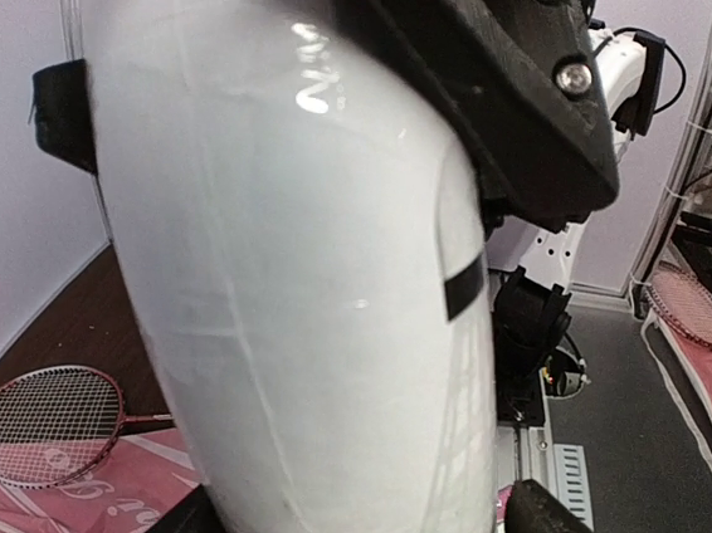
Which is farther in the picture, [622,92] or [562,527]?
[622,92]

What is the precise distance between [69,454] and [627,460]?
65.7cm

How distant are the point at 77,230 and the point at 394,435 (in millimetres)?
849

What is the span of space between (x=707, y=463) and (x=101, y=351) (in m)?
0.845

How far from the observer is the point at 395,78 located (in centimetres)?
4.4

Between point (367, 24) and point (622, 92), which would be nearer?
point (367, 24)

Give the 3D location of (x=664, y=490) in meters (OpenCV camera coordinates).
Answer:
(0.363, 0.259, 0.355)

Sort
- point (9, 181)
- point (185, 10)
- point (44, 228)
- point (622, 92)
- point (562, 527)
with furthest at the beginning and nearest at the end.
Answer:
point (44, 228)
point (9, 181)
point (622, 92)
point (562, 527)
point (185, 10)

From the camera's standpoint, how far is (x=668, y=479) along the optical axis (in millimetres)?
366

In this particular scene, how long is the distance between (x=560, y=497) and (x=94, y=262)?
0.836 m

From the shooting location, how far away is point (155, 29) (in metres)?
0.037

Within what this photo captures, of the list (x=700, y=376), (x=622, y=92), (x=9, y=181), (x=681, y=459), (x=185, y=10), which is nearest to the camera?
(x=185, y=10)

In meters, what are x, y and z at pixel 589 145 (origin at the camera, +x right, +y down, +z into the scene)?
(0.039, -0.021, 0.063)

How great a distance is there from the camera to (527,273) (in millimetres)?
433

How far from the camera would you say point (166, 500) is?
351 millimetres

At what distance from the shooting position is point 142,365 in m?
0.512

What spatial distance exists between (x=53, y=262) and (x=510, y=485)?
2.606ft

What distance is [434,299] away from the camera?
0.165 feet

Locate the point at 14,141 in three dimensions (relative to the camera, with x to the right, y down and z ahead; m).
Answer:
(-0.552, -0.209, 0.513)

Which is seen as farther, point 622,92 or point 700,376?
point 700,376

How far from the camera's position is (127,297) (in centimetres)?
62.6

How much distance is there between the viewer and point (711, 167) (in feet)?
1.572
